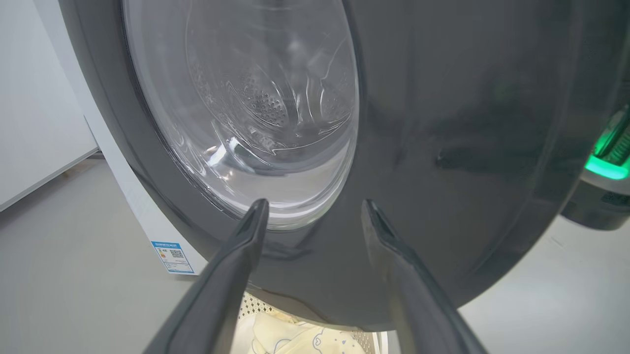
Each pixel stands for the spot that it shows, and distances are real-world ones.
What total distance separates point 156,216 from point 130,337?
25.6cm

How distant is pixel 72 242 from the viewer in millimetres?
692

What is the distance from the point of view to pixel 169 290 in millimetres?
557

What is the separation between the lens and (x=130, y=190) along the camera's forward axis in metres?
0.433

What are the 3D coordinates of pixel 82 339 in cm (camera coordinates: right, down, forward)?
(-46.5, 34.4, 46.1)

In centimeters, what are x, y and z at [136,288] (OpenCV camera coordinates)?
(-41.9, 28.1, 56.4)

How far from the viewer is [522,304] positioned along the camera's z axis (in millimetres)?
514

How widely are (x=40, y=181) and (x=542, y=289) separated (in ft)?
5.224

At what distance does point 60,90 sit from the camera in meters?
0.911

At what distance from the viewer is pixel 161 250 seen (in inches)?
20.51

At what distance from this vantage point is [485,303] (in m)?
0.521

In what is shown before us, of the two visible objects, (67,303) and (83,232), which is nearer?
(67,303)

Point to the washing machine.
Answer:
[143,221]

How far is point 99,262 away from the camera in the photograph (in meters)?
0.627

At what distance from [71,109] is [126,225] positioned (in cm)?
62.8

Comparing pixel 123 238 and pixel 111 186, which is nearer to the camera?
pixel 123 238

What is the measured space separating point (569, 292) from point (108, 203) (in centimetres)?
138.7

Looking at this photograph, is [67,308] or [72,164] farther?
[72,164]
